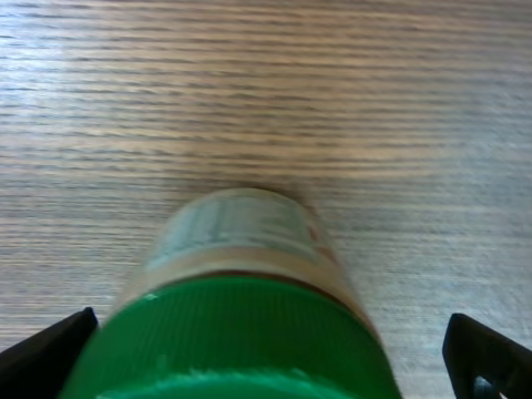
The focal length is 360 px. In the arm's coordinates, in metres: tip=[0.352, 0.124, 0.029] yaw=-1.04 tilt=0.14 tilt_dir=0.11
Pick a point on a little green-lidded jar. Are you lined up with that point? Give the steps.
Little green-lidded jar: at (242, 249)
Where the gripper would land: (264, 260)
Error right in the picture ≈ -0.007 m
Error up in the picture ≈ 0.027 m
Picture right, in the arm's axes = (cos(yaw), sin(yaw)) = (cos(-1.04), sin(-1.04)) = (0.506, -0.862)
Picture up, in the arm's axes = (-sin(yaw), cos(yaw)) = (0.862, 0.506)
Move = error right * picture right + error up * picture up = -0.007 * (0.506, -0.862) + 0.027 * (0.862, 0.506) = (0.020, 0.020) m
Goal = tip + move = (0.352, 0.124) + (0.020, 0.020) = (0.372, 0.144) m
Length of the move = sqrt(0.020^2 + 0.020^2) = 0.028 m
Lined up (within 0.02 m)? 0.028 >= 0.02, so no
